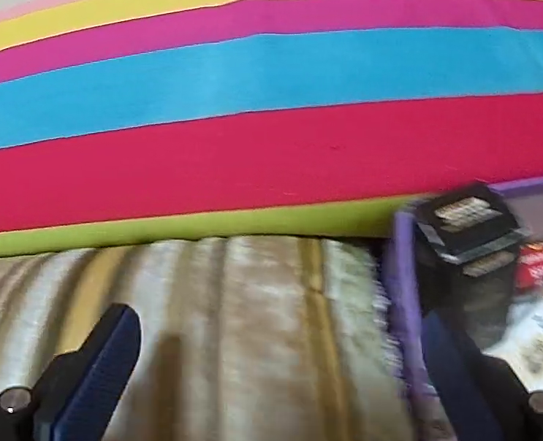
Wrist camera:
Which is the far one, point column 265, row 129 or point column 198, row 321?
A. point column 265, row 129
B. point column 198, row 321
A
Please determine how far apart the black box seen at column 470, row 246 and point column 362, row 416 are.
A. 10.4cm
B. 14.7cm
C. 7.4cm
C
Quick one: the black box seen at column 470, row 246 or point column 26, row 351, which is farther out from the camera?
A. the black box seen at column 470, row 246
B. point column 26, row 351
A
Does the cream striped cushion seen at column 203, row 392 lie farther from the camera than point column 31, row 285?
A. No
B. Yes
A
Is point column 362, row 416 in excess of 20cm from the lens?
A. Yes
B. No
B
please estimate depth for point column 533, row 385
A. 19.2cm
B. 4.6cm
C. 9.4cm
A
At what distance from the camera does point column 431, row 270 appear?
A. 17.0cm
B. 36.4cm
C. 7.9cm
A
